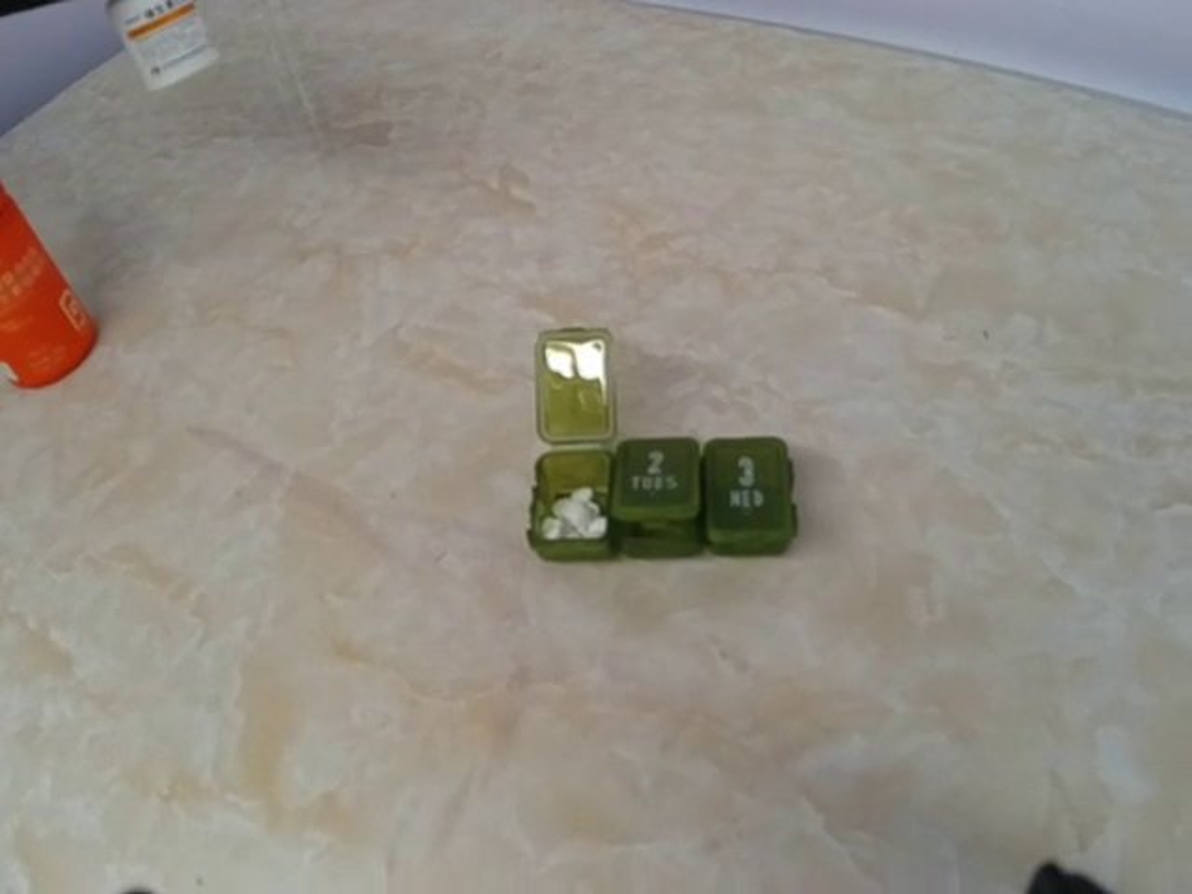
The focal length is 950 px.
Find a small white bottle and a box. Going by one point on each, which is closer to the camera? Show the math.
Small white bottle: at (162, 32), depth: about 33.5 cm
Box: at (751, 520), depth: about 30.1 cm
Compare the depths: 30.1 < 33.5
Closer: box
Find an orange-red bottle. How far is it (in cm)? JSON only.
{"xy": [47, 330], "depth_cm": 42.1}
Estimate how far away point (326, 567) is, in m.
0.344
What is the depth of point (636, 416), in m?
0.370
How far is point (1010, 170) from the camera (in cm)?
43.7
